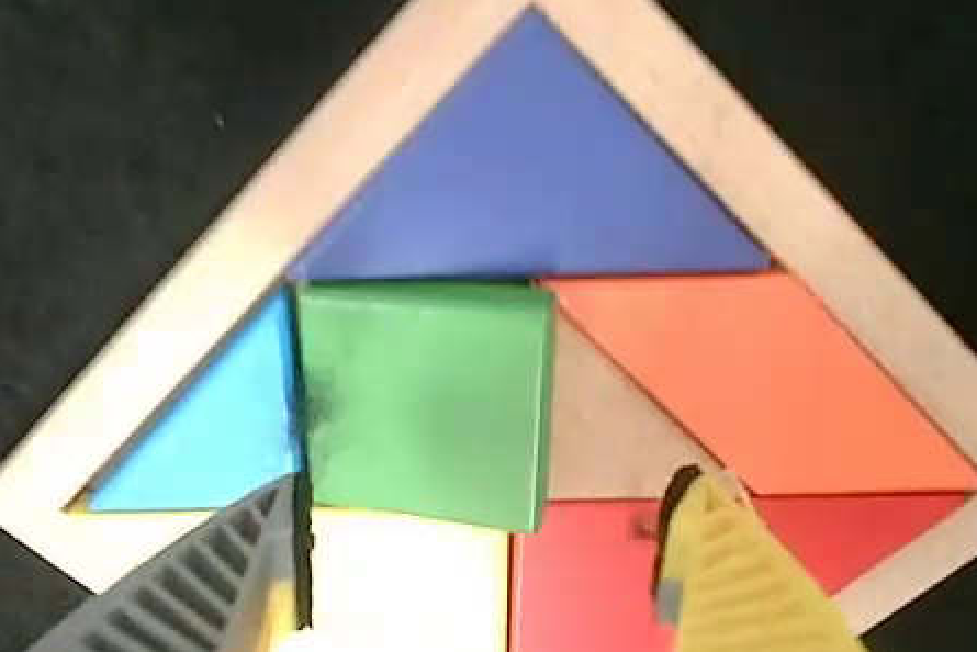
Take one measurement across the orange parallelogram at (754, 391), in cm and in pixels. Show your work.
Physical size ≈ 2.5 cm
Edge pixels: (709, 449), (823, 307)
Size in the image = √((823 - 709)² + (449 - 307)²) = 182 px
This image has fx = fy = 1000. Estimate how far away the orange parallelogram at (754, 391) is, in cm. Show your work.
Distance = focal length · physical size / size in the image = 1000 · 2.5 / 182 = 13.7 cm
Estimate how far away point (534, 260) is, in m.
0.14
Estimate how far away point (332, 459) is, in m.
0.15
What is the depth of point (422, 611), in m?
0.16
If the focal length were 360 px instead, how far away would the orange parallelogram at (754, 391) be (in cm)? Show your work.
Distance = focal length · physical size / size in the image = 360 · 2.5 / 182 = 4.9 cm
